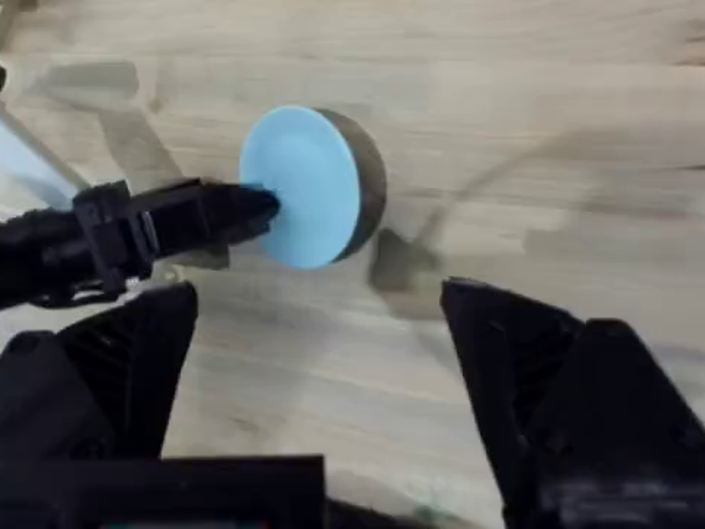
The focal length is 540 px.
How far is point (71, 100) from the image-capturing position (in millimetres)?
444

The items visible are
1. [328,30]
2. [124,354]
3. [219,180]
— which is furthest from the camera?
[219,180]

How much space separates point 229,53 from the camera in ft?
1.32

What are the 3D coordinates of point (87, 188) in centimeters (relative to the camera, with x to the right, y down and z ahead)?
(-17.5, -5.0, 34.3)

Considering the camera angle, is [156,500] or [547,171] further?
[547,171]

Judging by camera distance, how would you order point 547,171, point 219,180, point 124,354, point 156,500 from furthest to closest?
point 219,180, point 547,171, point 124,354, point 156,500

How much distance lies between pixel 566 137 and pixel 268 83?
21.2 centimetres

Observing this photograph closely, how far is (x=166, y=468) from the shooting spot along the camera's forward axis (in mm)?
99

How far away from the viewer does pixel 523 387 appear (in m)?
0.14

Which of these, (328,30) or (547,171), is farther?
(328,30)

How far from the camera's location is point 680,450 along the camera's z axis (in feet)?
0.37

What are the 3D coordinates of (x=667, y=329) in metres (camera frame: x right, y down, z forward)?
(0.196, 0.041, 0.350)

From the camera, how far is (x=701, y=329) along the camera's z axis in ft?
1.13

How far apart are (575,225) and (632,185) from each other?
4.0 cm

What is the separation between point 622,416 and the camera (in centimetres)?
12.2

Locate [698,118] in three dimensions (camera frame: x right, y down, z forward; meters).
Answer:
(0.205, -0.087, 0.333)

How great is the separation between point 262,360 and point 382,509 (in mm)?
146

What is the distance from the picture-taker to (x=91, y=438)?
4.38 inches

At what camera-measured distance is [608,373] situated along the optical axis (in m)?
0.13

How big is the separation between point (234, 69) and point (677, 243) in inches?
12.80

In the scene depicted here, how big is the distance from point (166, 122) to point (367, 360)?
0.25 metres

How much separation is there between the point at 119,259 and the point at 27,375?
0.21 meters

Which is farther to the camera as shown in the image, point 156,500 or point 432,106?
point 432,106
